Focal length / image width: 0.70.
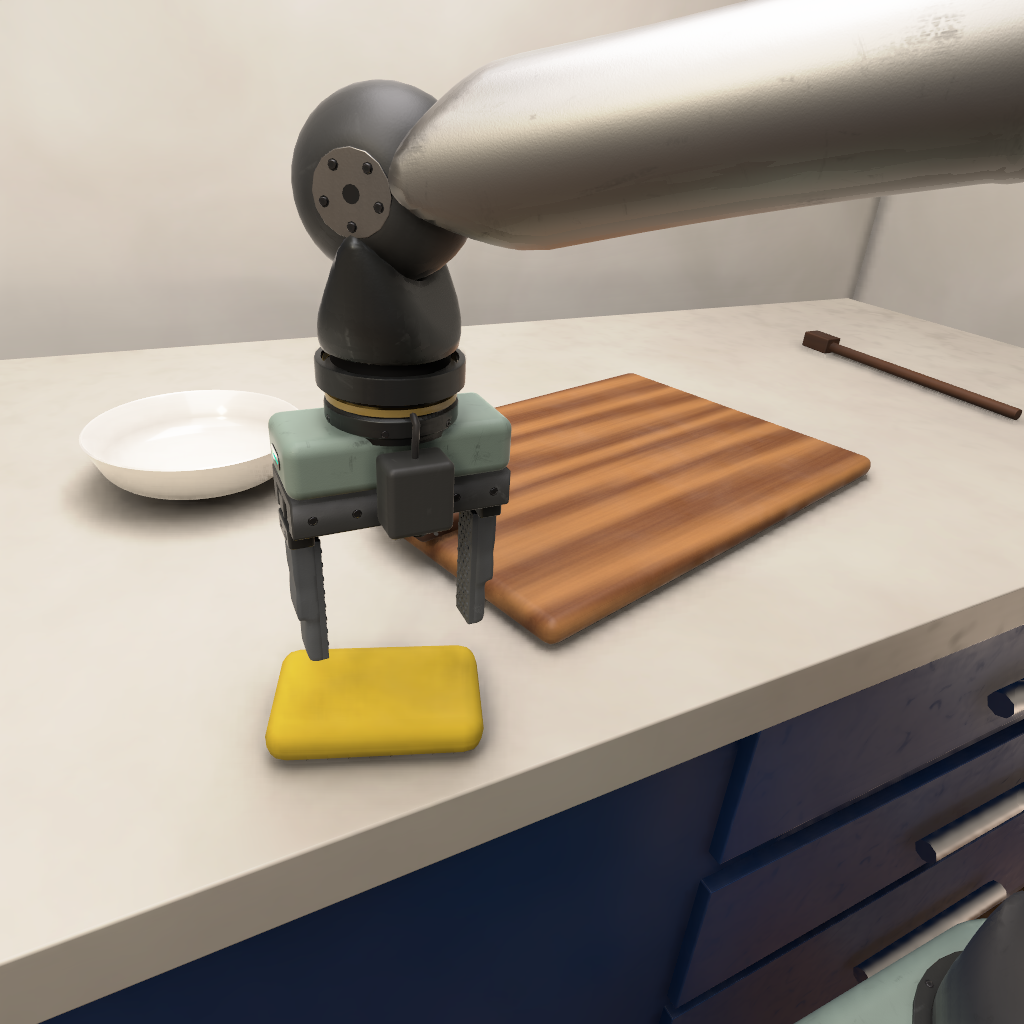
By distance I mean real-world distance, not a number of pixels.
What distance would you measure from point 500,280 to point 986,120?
124.4 cm

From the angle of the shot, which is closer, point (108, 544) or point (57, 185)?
point (108, 544)

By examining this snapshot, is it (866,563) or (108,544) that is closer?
(108,544)

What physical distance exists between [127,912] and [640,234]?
146.6cm

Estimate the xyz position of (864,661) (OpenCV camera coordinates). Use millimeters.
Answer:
(258, 110, 536)

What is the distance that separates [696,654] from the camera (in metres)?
0.51

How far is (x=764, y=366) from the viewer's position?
43.99 inches

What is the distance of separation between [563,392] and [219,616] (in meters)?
0.52

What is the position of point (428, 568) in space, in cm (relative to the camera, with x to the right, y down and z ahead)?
(-6.6, 4.5, 57.9)

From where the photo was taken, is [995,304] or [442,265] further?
[995,304]

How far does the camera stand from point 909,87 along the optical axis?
0.726ft

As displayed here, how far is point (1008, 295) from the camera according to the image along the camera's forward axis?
1552 millimetres

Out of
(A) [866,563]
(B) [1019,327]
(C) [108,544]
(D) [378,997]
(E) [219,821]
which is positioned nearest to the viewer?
(E) [219,821]

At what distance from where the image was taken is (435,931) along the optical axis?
53.0cm

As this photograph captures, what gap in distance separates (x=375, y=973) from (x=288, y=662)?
254mm

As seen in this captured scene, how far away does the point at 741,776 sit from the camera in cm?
61.6

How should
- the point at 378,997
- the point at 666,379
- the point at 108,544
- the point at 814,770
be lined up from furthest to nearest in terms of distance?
the point at 666,379, the point at 814,770, the point at 108,544, the point at 378,997

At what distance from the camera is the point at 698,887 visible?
702mm

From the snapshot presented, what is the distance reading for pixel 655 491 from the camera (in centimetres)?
67.2

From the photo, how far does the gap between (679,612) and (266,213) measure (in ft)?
3.22

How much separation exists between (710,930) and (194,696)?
1.869 feet

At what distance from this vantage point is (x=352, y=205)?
27.8cm

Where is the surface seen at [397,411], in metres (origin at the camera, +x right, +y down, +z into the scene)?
(-0.051, -0.044, 0.323)
